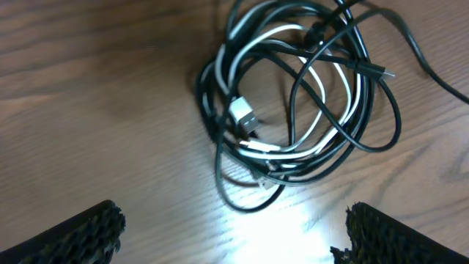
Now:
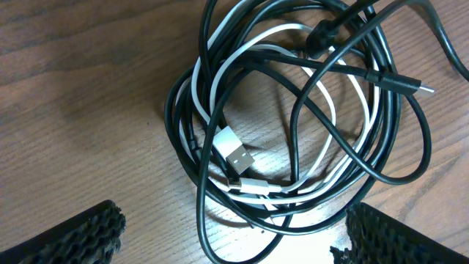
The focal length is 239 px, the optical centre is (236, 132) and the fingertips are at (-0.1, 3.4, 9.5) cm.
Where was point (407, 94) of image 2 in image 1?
[377, 78]
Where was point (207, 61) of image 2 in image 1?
[229, 48]
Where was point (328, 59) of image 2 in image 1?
[318, 49]
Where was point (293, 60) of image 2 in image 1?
[294, 52]
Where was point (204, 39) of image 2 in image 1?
[228, 32]
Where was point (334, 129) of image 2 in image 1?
[323, 105]
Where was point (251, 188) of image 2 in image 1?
[257, 144]
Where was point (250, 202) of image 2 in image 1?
[256, 156]
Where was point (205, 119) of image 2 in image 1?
[224, 92]
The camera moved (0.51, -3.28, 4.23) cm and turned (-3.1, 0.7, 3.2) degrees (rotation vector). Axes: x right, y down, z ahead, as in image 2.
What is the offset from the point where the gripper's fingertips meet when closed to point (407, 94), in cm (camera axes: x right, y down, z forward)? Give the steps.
Match in image 1: (377, 78)
Lens distortion: small
Without the rotation = (377, 78) rotated by (3.1, -0.7, -3.2) degrees = (372, 57)
Shift in y = 57 - 94 = -37 px
Pixels from centre = 57 - 132 = -75 px
Depth = (focal length * move down - pixels from centre * move ahead) / shift = (239 * (-3.28) - (-75) * 4.23) / (-37) = (-783.92 - (-317.25)) / (-37) = -466.67 / (-37) = 12.6 cm
Right of the camera ~ 9.2 cm
Down from the camera ~ -2.0 cm
From the fingertips = (right, down, depth) - fingertips = (9.2, -2.0, 12.6) - (-0.1, 3.4, 9.5) = (9.3, -5.4, 3.1) cm
Is that point where the fingertips would close? no
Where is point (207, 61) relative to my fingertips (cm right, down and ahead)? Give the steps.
Match in image 1: (229, 48)
Lens distortion: small
Without the rotation = (229, 48) rotated by (3.1, -0.7, -3.2) degrees = (221, 34)
Shift in y = 34 - 61 = -27 px
Pixels from centre = 34 - 132 = -98 px
Depth = (focal length * move down - pixels from centre * move ahead) / shift = (239 * (-3.28) - (-98) * 4.23) / (-27) = (-783.92 - (-414.54)) / (-27) = -369.38 / (-27) = 13.7 cm
Right of the camera = (x - centre x) * depth / focal length = (207 - 236) * 13.7 / 239 = -1.7 cm
Down from the camera = (y - centre y) * depth / focal length = (61 - 132) * 13.7 / 239 = -4.1 cm
From the fingertips = (right, down, depth) - fingertips = (-1.7, -4.1, 13.7) - (-0.1, 3.4, 9.5) = (-1.6, -7.5, 4.2) cm
Is that point where the fingertips would close? no
